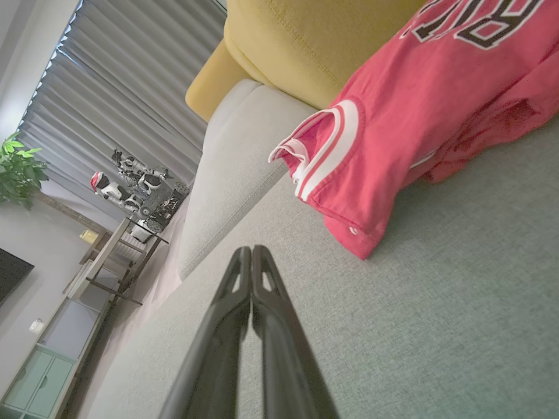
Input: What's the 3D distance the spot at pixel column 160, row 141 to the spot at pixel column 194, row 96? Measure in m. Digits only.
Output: 1.150
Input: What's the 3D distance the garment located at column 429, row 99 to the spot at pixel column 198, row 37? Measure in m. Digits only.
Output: 3.766
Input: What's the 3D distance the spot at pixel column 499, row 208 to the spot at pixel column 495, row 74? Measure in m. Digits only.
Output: 0.081
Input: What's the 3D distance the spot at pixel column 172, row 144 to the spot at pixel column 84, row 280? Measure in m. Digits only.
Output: 2.241
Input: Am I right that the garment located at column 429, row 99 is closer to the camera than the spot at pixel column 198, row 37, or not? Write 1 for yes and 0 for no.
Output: 1
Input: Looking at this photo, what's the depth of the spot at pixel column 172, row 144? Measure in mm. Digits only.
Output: 3716
